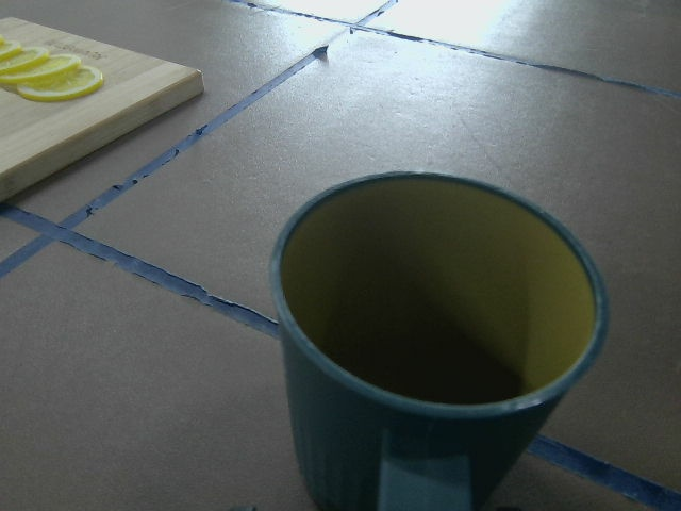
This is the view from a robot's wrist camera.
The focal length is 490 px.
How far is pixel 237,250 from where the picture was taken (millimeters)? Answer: About 268 mm from the camera.
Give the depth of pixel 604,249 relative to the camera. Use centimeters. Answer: 28.0 cm from the camera.
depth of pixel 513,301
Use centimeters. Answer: The camera is 15.8 cm from pixel 513,301.
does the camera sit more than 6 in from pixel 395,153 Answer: yes
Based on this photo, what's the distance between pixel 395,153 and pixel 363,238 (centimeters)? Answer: roughly 19.9 cm
